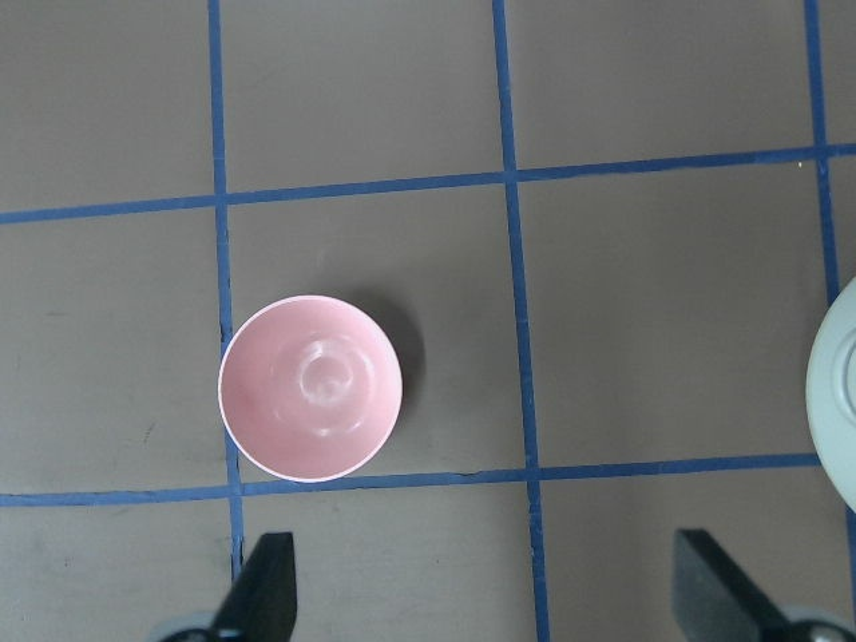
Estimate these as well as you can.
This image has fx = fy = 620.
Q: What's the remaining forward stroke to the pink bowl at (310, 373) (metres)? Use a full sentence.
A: Counting only the direction the gripper points, the pink bowl at (310, 373) is ahead of the jaw tips by 0.335 meters.
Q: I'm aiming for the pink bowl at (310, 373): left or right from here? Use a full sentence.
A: From the hand's current position, the pink bowl at (310, 373) is to the left.
